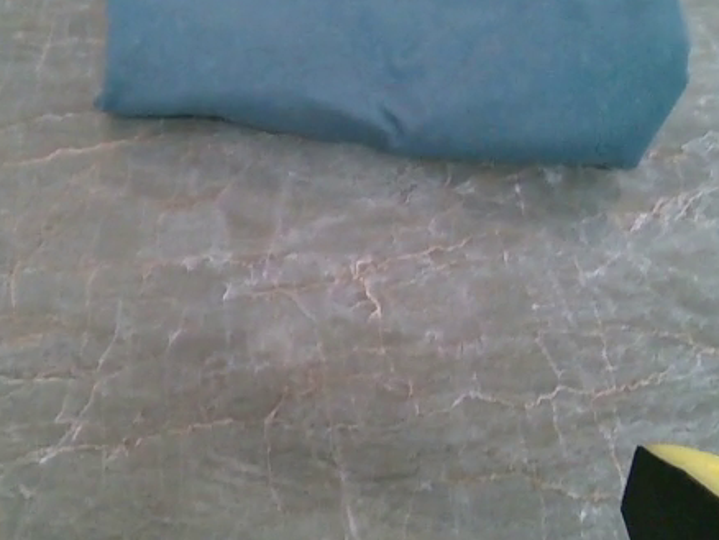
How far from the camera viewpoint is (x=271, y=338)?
19.9 centimetres

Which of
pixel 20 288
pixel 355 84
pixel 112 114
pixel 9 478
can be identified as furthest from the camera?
pixel 112 114

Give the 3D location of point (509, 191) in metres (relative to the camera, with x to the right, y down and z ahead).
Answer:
(0.053, -0.028, 0.236)

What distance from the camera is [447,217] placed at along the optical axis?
8.98 inches

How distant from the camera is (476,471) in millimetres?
180

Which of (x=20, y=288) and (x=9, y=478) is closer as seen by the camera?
(x=9, y=478)

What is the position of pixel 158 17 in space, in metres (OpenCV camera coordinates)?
(-0.075, -0.095, 0.231)

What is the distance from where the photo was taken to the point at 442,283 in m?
0.213

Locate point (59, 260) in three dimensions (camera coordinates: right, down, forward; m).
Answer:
(-0.102, -0.003, 0.211)

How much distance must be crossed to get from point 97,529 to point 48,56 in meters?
0.205

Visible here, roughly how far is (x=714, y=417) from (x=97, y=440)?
174 mm

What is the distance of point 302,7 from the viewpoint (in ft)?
0.784

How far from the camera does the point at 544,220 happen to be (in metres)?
0.229

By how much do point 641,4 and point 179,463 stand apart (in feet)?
0.697

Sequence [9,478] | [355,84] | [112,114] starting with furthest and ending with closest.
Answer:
[112,114] > [355,84] > [9,478]

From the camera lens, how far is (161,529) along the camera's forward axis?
16.6 centimetres

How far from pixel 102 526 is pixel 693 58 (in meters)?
0.286

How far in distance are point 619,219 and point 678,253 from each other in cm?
2.1

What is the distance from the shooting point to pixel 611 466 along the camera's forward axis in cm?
18.3

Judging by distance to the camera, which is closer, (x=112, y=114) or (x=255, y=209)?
(x=255, y=209)

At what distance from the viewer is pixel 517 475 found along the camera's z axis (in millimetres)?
180

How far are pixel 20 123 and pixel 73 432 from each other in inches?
5.39

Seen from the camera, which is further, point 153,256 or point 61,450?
point 153,256
